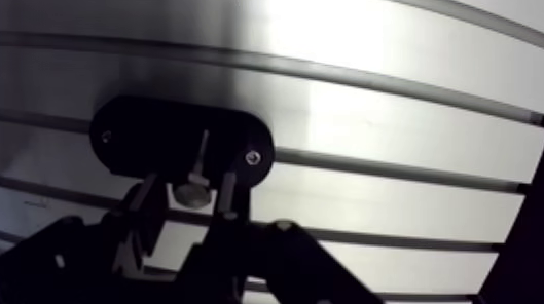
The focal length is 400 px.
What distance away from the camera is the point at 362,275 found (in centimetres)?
25.7

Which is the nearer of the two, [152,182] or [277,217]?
[152,182]

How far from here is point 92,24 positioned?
189 mm

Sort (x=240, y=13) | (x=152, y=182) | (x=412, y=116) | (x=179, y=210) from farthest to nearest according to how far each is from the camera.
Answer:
1. (x=179, y=210)
2. (x=412, y=116)
3. (x=240, y=13)
4. (x=152, y=182)

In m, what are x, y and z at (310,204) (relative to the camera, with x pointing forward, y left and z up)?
(0.234, -0.023, -0.032)

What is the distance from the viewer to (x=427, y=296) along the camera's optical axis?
0.898 ft

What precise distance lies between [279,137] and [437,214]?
0.383 ft

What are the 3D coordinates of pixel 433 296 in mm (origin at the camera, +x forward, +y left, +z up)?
(274, -126, -112)

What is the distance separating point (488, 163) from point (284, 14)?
156mm

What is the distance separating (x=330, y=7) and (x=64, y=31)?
0.145 meters

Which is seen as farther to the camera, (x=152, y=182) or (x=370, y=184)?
(x=370, y=184)

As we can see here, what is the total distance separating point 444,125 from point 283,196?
0.104 meters

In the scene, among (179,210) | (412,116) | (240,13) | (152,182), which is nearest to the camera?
(152,182)

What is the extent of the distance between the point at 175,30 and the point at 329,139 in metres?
0.102

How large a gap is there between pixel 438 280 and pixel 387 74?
0.527 feet

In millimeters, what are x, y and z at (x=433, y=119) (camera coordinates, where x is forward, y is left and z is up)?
(213, -93, 18)

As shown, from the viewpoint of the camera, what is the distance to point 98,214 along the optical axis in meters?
0.237

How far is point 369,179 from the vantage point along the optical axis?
0.228 metres

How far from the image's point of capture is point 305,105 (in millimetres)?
209

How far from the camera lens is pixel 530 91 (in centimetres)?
20.6

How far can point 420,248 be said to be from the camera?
25.1 centimetres

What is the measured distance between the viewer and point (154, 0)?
186 mm

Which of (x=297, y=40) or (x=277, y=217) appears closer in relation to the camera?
(x=297, y=40)
